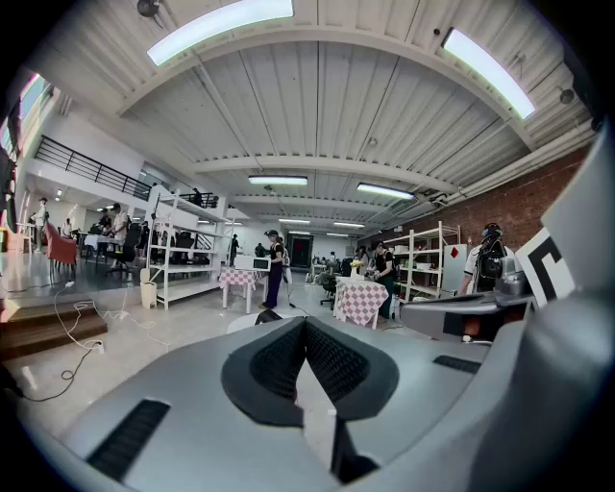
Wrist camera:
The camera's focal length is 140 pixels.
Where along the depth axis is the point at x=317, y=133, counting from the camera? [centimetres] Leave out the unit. 181.5
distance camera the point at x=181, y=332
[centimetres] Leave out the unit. 134.1
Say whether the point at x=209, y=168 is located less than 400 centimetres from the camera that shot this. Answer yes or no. Yes.
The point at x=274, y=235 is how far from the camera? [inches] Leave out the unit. 110.7
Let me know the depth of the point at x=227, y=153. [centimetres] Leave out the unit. 234.1
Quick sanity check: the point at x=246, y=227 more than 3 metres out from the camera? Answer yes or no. Yes.
